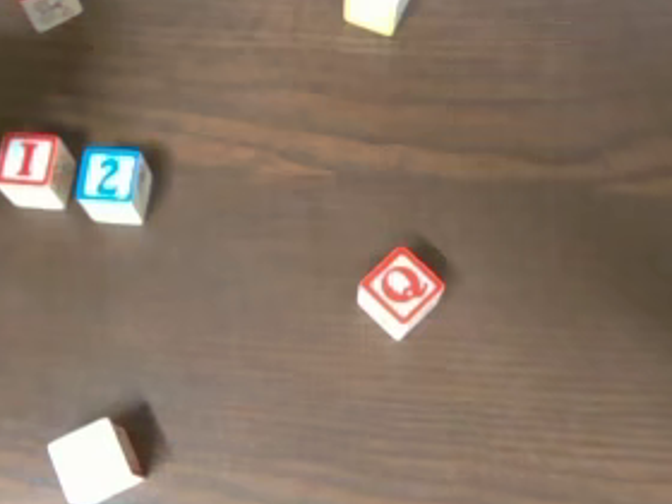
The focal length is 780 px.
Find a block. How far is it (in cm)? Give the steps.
Position in the image: (402, 286)
Opposite edges: (374, 318), (426, 265)
Span in the image = √((426 - 374)² + (318 - 265)²) = 74 px
Physical span ≈ 3.6 cm
Depth = focal length × physical span / span in the image = 780 × 3.6 / 74 = 37.9 cm
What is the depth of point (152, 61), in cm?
45.2
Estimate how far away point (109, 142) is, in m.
0.44
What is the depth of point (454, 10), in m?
0.45
